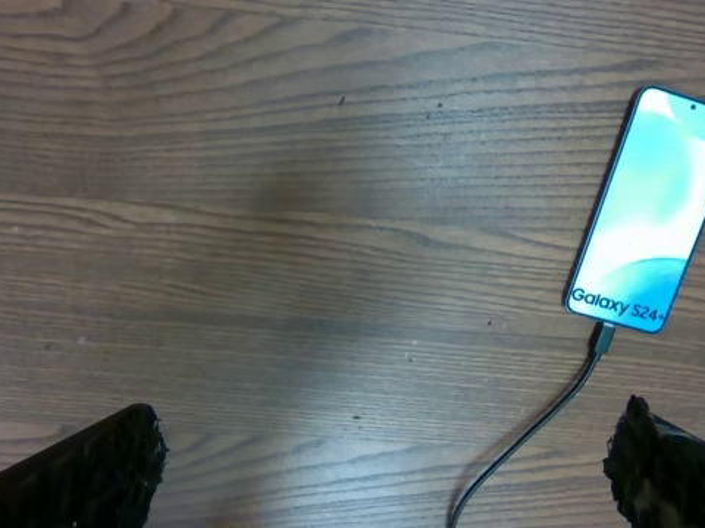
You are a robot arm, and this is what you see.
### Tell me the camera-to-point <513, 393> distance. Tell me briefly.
Maybe 34.0cm.

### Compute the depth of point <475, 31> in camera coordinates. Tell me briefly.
Looks like 29.5cm.

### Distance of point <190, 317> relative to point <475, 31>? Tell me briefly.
That's roughly 26.6cm.

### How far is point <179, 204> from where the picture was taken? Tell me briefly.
It's about 32.2cm away.

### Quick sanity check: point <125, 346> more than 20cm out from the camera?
yes

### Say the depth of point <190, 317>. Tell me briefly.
The depth is 33.7cm.

